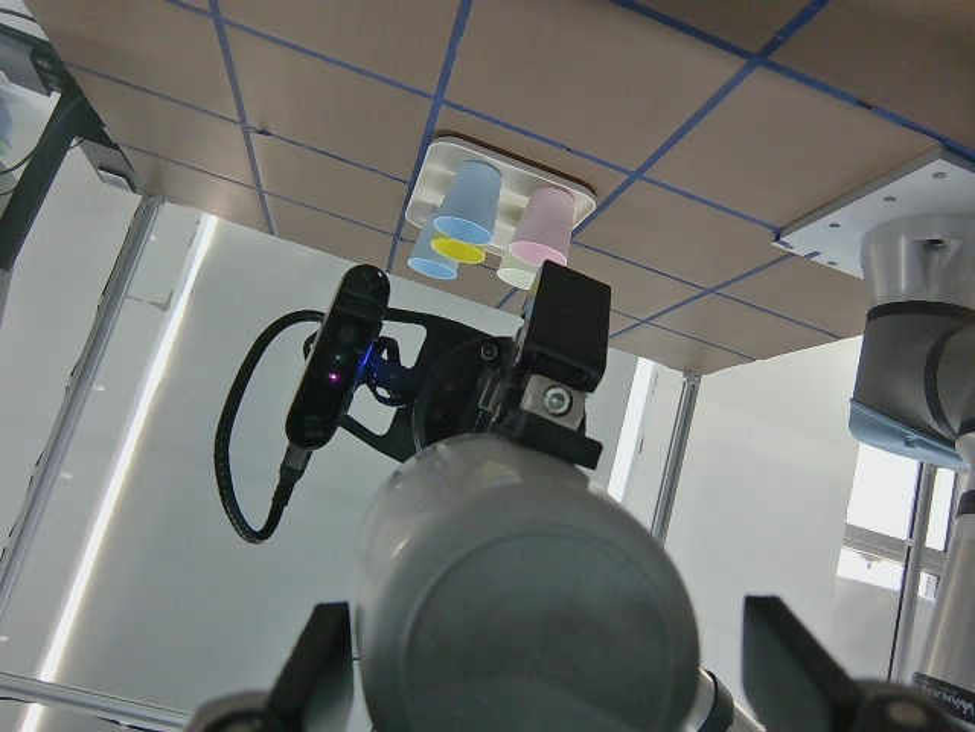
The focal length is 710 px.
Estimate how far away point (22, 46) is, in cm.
102.8
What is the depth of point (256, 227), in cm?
139.1
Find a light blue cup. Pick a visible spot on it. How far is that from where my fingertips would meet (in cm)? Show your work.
Where the fingertips would meet: pixel (542, 621), depth: about 16.0 cm
Light blue cup: pixel (468, 209), depth: about 85.2 cm
Forward = object depth - fingertip depth = 85.2 - 16.0 = 69.2 cm
Right of the fingertips: about -3.8 cm
Down from the fingertips: about -24.6 cm
Total distance = sqrt(forward^2 + right^2 + down^2) = sqrt(69.2^2 + (-3.8)^2 + (-24.6)^2) = 73.5 cm
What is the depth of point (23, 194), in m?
1.07
